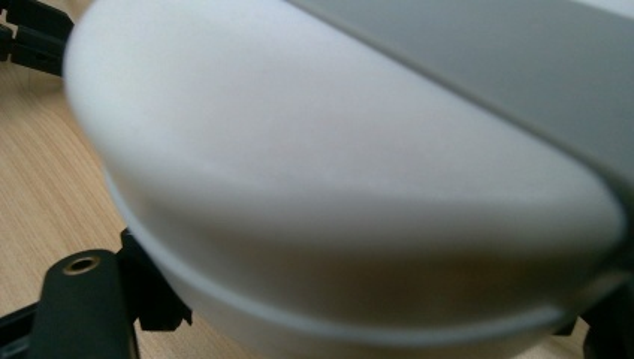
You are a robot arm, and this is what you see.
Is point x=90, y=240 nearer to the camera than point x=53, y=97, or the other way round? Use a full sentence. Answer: Weighing point x=53, y=97 against point x=90, y=240 for camera distance, the nearer is point x=90, y=240.
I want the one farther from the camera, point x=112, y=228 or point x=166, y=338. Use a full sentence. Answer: Between point x=112, y=228 and point x=166, y=338, the one lying at greater depth is point x=112, y=228.
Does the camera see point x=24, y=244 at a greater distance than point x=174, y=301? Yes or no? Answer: yes
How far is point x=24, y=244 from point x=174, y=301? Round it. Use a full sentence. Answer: The segment joining point x=24, y=244 and point x=174, y=301 has a length of 0.13 m.
